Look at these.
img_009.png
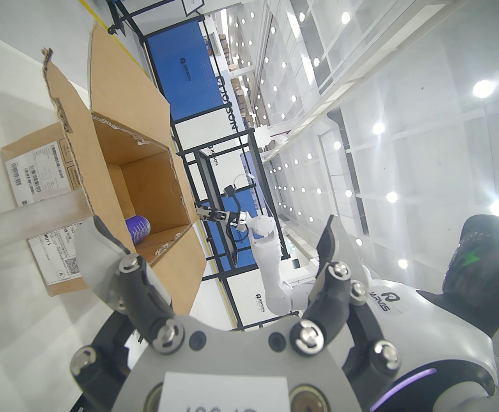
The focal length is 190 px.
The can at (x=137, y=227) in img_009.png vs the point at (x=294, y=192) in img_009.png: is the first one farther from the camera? no
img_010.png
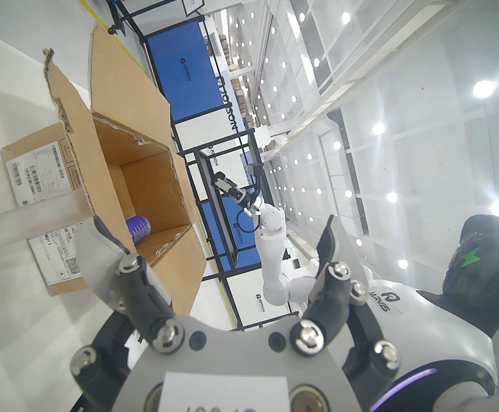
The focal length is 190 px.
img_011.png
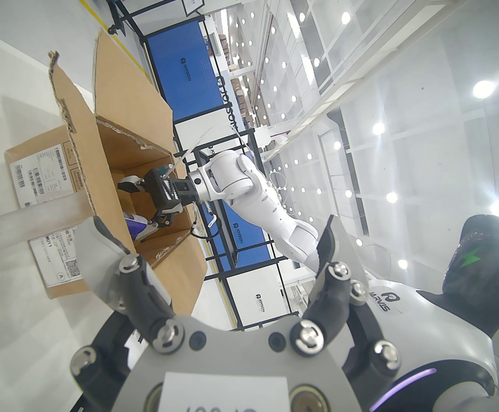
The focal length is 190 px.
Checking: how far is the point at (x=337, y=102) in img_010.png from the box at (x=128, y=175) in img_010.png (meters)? Estimated: 4.53 m.
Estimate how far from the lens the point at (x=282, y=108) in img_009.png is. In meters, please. It's roughly 5.89 m from the lens.
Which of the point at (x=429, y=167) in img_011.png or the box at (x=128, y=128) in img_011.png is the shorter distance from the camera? Pretty sure it's the box at (x=128, y=128) in img_011.png.
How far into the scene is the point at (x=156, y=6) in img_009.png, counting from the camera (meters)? It's roughly 2.51 m from the lens.
